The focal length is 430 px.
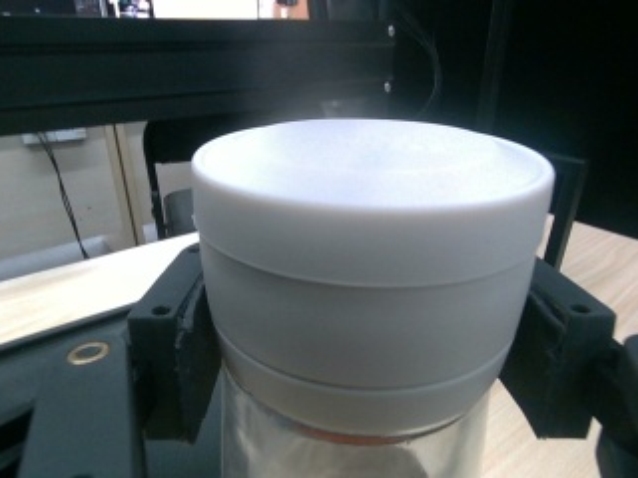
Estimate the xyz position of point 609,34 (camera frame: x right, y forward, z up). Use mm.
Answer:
(781, 1180, 551)

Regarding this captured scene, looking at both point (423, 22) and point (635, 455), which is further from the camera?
point (423, 22)

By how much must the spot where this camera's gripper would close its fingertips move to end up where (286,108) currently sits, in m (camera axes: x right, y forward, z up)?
(-0.035, 0.250, 0.116)

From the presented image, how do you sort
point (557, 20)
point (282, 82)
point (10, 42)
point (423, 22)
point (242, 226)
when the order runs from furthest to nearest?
point (423, 22), point (557, 20), point (282, 82), point (10, 42), point (242, 226)

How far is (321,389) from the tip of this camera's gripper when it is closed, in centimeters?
5.0

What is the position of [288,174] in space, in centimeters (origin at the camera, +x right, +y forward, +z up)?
(-0.5, 6.4, 1.0)

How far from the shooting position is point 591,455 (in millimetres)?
261

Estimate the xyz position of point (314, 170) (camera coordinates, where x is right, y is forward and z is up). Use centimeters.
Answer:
(-0.1, 6.7, 1.1)

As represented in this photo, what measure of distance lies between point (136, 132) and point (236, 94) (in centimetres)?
132.5

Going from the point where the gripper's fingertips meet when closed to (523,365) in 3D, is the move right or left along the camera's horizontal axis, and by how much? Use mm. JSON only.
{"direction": "right", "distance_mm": 31}

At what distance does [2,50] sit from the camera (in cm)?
23.6

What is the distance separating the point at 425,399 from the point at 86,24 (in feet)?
0.95

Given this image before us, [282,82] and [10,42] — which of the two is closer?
[10,42]

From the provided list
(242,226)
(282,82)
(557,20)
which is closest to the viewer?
(242,226)

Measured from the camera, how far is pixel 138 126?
149.6cm

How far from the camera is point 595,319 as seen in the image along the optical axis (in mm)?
72

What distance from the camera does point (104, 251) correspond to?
58.90 inches

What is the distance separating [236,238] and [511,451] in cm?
27.2

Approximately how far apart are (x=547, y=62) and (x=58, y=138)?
1.55 m

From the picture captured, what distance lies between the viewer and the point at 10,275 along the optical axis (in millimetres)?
1279

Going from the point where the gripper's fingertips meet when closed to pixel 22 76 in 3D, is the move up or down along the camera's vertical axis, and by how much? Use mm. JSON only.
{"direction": "up", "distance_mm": 101}

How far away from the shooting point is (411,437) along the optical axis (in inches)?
2.79

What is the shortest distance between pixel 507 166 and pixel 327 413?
0.160 ft

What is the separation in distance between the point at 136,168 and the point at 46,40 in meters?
1.38

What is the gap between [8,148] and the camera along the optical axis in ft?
4.21

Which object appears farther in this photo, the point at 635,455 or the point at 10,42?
the point at 10,42

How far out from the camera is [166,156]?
1.01 metres
